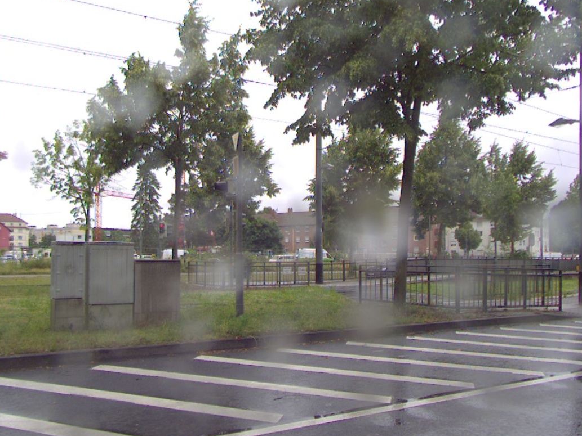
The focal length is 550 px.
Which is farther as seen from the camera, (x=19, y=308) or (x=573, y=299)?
(x=573, y=299)

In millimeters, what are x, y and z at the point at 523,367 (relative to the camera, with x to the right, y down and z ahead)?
(2829, 1772, 7151)

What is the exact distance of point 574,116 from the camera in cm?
1621

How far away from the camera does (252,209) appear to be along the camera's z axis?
38.8 metres

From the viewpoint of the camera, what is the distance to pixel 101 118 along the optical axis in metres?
18.3

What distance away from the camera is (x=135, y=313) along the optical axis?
29.4 ft

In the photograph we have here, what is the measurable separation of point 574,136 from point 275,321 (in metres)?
11.3

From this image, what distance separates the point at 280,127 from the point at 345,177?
30329 millimetres

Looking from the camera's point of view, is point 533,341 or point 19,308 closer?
point 533,341

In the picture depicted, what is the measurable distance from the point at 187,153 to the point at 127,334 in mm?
12830

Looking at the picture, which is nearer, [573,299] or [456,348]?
[456,348]

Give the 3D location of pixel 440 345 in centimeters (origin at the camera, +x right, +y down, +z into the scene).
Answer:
(218, 182, 841)

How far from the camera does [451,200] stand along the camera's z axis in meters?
46.0

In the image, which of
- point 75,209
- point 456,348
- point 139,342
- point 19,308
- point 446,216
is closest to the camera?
point 139,342

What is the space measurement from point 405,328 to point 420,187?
38345mm

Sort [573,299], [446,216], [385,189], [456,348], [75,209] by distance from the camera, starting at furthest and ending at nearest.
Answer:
[446,216]
[385,189]
[75,209]
[573,299]
[456,348]

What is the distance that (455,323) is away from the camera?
10508 millimetres

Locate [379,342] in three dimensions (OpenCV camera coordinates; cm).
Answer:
(130, 179, 845)

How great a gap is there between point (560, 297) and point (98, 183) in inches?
956

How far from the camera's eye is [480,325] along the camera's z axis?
10.4 meters

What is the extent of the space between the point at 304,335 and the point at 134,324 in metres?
2.83

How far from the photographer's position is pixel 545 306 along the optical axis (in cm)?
1298

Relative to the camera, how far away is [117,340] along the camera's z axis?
7.04 meters
